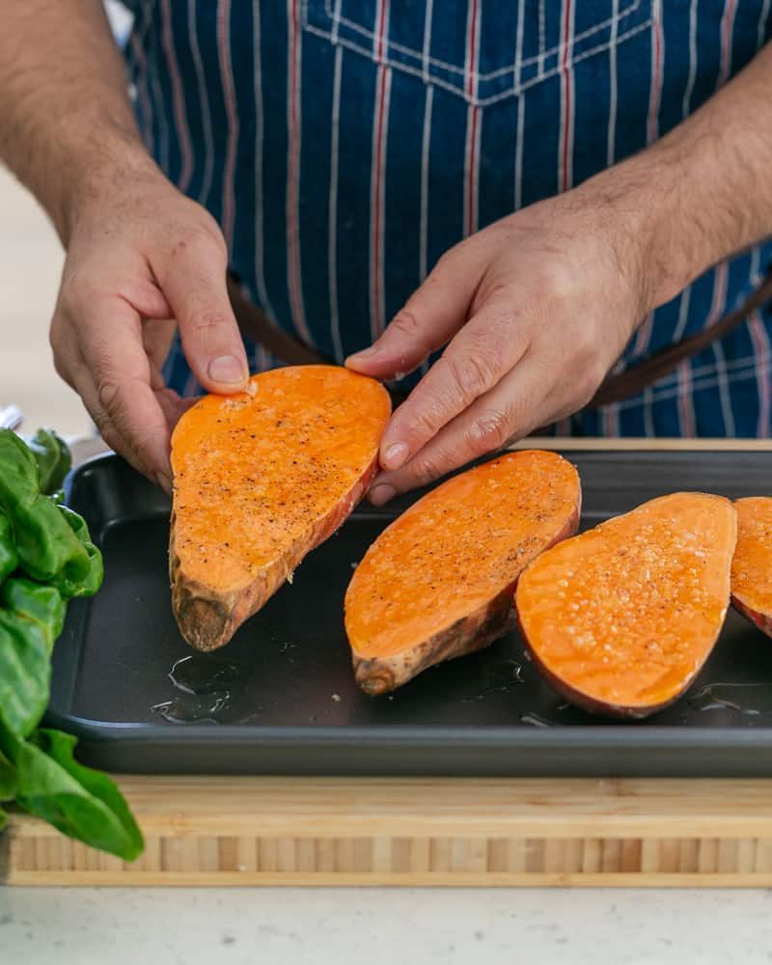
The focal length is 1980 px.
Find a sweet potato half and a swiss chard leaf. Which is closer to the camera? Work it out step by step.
Sweet potato half: pixel (263, 487), depth ≈ 92.0 cm
Swiss chard leaf: pixel (73, 795), depth ≈ 75.4 cm
Compare the depths: 75.4 < 92.0
Closer to the camera: swiss chard leaf
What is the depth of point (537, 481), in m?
0.952
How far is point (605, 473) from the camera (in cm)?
103.5
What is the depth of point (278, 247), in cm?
120.2
